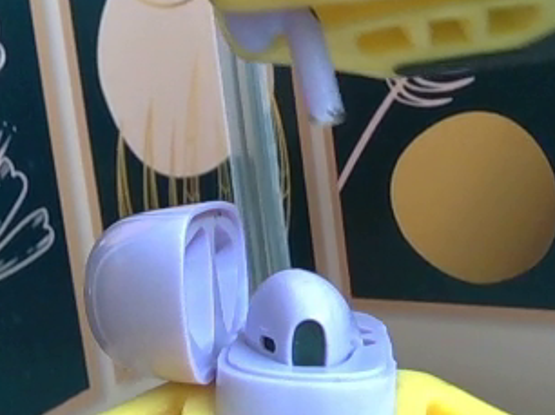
Prompt: Point to a lilac earbud. Don't guess: give 'N/A' if it isn't shown.
Response: (314, 71)

Prompt: How far does the surface at (147, 336) lie from the point of view of this shot in inches? Reply in plain English.
Response: Roughly 3.3 in.

